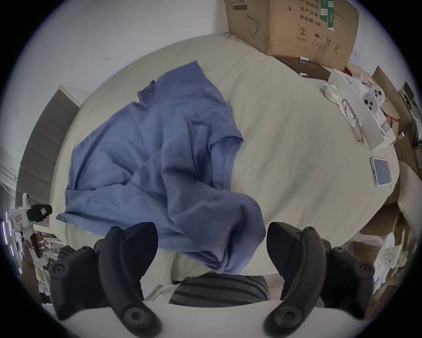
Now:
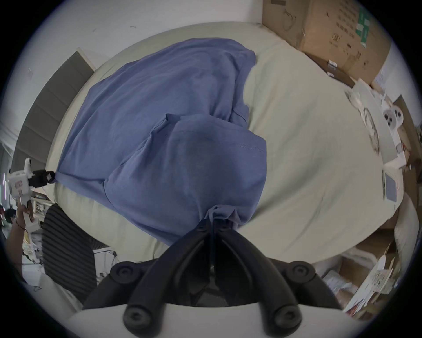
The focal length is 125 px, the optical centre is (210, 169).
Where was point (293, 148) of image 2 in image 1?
[270, 173]
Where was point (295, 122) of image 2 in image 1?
[270, 144]
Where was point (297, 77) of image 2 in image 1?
[269, 90]
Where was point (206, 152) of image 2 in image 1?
[193, 195]
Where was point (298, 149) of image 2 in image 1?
[275, 172]
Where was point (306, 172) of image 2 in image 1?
[285, 192]
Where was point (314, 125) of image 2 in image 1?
[290, 141]
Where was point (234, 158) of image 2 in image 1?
[217, 195]
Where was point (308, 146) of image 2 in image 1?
[285, 166]
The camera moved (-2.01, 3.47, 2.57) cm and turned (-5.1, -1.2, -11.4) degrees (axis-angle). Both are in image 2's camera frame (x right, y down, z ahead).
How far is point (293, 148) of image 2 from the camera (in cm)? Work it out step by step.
Match in image 1: (270, 173)
Lens distortion: too large to triangulate
Estimated depth ≈ 13.8 cm
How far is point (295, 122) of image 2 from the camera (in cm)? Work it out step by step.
Match in image 1: (270, 144)
Lens distortion: too large to triangulate
Estimated depth ≈ 14.8 cm
